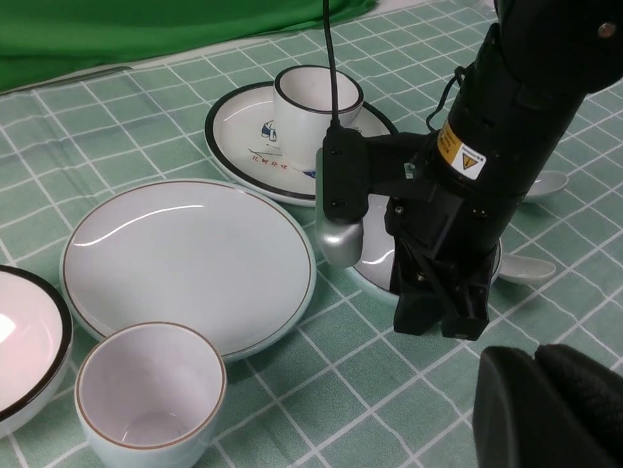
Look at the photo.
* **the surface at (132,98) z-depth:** 23.3 inches.
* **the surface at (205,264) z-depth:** 17.4 inches.
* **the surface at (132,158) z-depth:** 20.7 inches.
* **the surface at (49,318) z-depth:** 13.4 inches.
